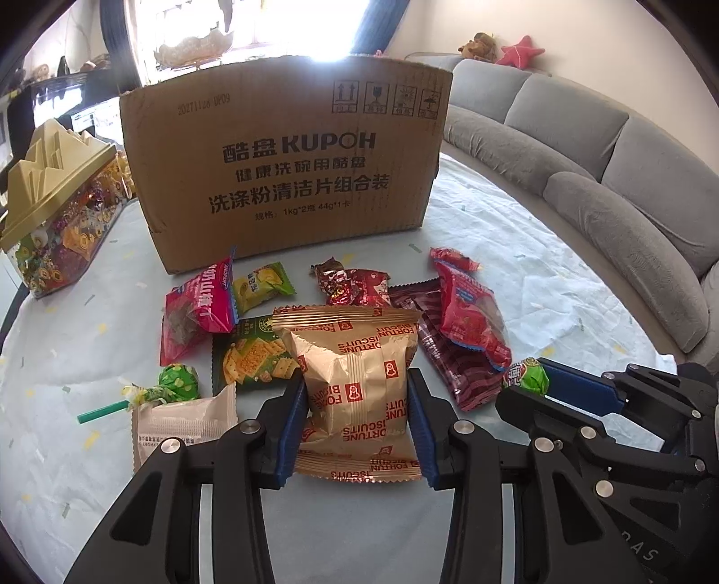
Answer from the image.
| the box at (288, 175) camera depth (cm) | 16.8 |
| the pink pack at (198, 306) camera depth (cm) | 12.7 |
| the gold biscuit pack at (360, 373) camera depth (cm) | 10.1 |
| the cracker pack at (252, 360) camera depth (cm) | 13.9 |
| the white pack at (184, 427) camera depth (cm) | 9.7 |
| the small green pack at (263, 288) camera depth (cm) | 17.2 |
